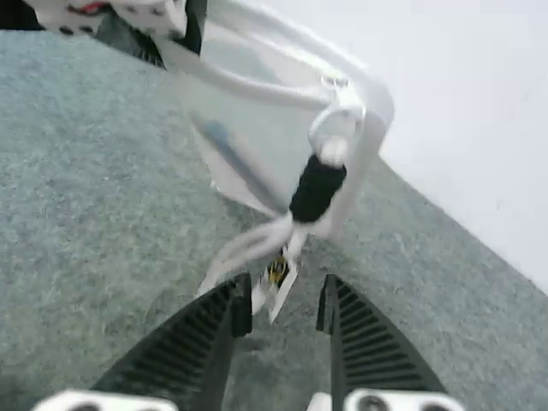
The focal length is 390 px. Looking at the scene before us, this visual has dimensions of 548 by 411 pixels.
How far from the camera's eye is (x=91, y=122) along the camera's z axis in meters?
0.390

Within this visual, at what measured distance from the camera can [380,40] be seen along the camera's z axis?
48.5 cm

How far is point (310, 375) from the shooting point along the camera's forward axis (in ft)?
0.866

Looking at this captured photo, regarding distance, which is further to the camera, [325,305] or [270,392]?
[270,392]

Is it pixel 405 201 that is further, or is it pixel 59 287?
pixel 405 201

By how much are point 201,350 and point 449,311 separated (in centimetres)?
34.3

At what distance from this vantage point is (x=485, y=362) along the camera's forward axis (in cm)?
34.6

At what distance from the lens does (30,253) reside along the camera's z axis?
0.273m

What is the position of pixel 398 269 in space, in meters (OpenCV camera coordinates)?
(0.119, 0.065, 0.394)

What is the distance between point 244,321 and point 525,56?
1.342 feet

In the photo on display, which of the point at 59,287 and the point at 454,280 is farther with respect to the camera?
the point at 454,280

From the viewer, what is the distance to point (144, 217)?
32.7 cm

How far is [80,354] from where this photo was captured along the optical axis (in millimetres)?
235

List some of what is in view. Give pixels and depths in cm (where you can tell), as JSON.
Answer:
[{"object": "black sleeve", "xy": [317, 189], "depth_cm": 17.6}, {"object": "tag", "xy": [276, 274], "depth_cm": 23.7}, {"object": "pouch", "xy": [258, 128]}]

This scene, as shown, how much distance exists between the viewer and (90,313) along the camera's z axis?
0.254 metres

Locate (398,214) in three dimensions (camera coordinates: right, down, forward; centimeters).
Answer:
(13.9, 1.0, 45.8)

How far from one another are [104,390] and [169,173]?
1.040ft

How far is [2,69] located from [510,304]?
1.960 feet
